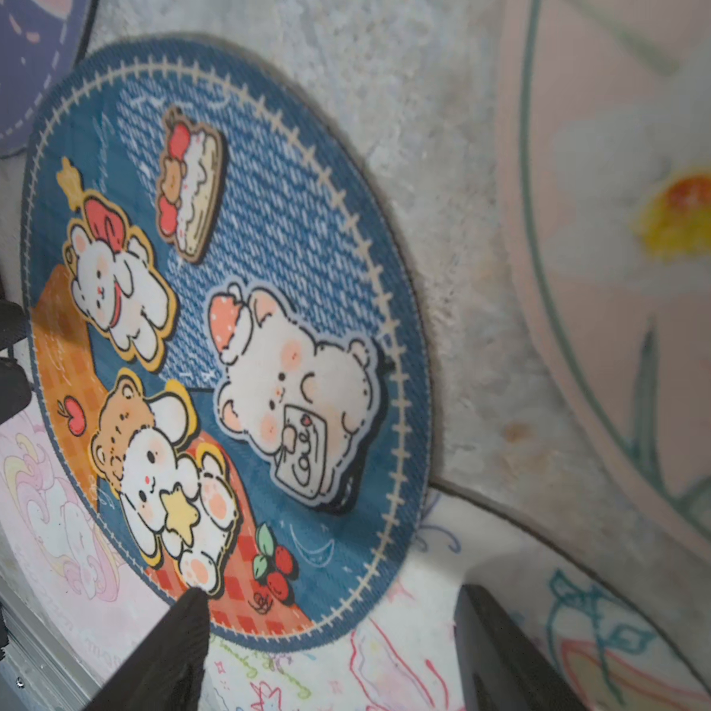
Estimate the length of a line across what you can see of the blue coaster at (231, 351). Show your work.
True size ~ 18.1 cm
Edges: (185, 39), (270, 649)
Size in the image = sqrt((270 - 185)**2 + (649 - 39)**2) = 616 px
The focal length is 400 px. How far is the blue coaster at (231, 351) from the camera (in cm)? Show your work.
Depth = focal length * true size / size in the image = 400 * 18.1 / 616 = 11.8 cm
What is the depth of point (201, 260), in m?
0.115
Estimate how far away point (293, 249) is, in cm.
9.8
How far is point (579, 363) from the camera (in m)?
0.073
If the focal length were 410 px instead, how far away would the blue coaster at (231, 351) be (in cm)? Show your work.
Depth = focal length * true size / size in the image = 410 * 18.1 / 616 = 12.0 cm
